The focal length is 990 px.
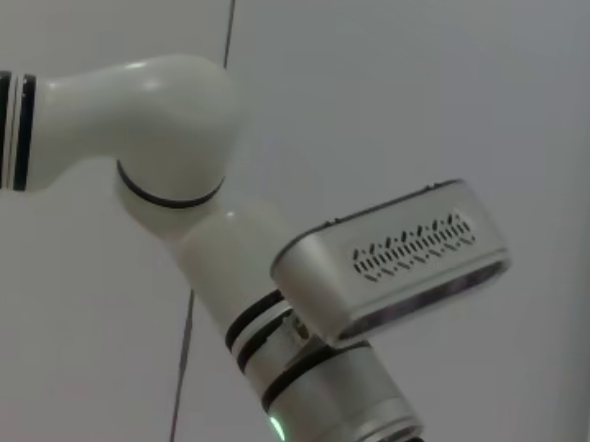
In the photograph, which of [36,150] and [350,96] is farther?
[350,96]

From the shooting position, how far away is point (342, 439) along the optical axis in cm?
43.0

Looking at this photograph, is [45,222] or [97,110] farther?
[45,222]

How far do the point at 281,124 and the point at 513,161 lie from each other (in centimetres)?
21.1

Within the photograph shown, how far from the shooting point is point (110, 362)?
2.629 feet

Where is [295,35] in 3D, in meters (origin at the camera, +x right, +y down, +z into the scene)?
(0.000, -0.154, 0.836)

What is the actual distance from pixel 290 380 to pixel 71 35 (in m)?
0.447

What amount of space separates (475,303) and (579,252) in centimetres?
10.6

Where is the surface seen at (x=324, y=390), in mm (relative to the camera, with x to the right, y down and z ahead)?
(13, 75, 437)

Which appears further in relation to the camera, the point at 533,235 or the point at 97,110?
the point at 533,235

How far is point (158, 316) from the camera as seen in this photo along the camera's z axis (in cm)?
81.1

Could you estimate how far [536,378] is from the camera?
899 millimetres

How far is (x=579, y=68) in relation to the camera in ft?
2.952

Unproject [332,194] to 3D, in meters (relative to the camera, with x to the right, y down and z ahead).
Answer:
(0.032, -0.022, 0.847)

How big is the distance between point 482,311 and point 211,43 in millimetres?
331

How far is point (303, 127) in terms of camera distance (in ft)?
2.752

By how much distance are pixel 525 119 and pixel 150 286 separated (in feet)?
1.174

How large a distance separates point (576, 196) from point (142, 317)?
0.398 metres

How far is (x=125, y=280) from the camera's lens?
2.634 feet

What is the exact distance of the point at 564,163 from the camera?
90.0 centimetres

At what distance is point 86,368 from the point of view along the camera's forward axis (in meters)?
0.796
